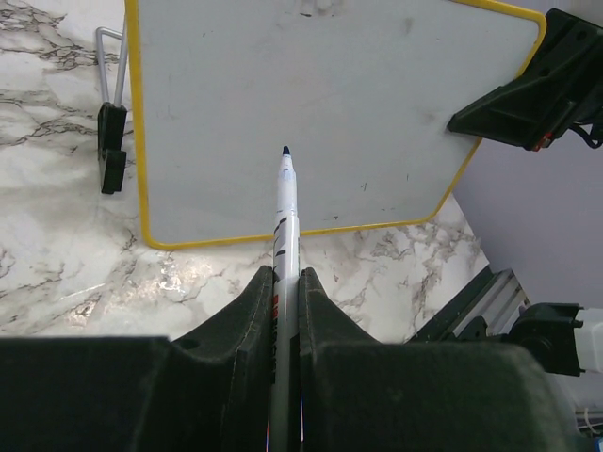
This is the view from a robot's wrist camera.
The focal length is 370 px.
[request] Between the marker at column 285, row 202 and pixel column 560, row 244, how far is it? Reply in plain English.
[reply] From pixel column 560, row 244 to the marker at column 285, row 202 it is 70.3 centimetres.
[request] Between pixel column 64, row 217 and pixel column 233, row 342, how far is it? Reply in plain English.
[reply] From pixel column 233, row 342 to pixel column 64, row 217 it is 24.0 centimetres.
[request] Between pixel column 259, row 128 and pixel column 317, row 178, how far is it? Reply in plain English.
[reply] From pixel column 317, row 178 to pixel column 259, row 128 it is 7.5 centimetres.
